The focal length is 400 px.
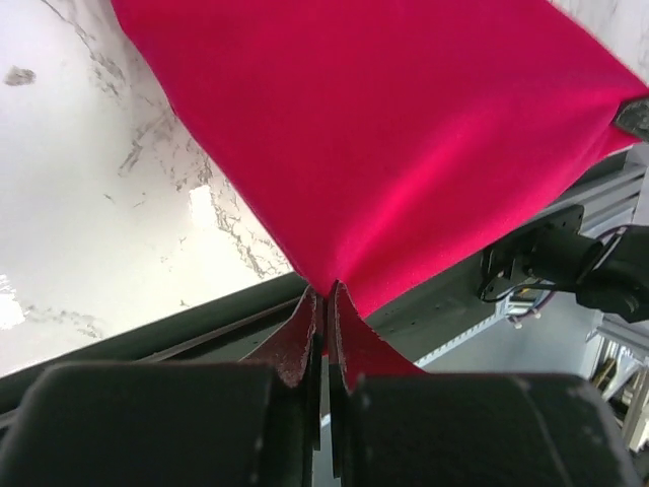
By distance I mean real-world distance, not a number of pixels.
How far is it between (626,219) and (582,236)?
0.296 meters

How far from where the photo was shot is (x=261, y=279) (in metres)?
0.275

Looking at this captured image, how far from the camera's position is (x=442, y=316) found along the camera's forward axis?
41.1 centimetres

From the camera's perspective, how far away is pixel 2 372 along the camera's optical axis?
0.202 m

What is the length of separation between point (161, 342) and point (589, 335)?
76.3 centimetres

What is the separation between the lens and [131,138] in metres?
0.201

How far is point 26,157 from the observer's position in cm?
18.0

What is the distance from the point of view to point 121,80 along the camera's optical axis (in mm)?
191

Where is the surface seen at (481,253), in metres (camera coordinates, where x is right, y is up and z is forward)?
(0.161, -0.009, 0.421)

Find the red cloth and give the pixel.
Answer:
[386,141]

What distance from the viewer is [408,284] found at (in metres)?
0.173

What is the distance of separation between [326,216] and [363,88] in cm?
6.8

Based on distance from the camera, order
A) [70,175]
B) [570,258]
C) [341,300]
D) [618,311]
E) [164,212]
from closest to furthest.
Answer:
1. [341,300]
2. [70,175]
3. [164,212]
4. [618,311]
5. [570,258]

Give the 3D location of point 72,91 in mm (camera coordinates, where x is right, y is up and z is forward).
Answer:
(-119, 71, 182)

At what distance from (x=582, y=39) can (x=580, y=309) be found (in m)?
0.571

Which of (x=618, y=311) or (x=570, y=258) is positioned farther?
(x=570, y=258)

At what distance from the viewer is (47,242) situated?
19.5 cm

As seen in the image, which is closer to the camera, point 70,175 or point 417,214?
point 417,214
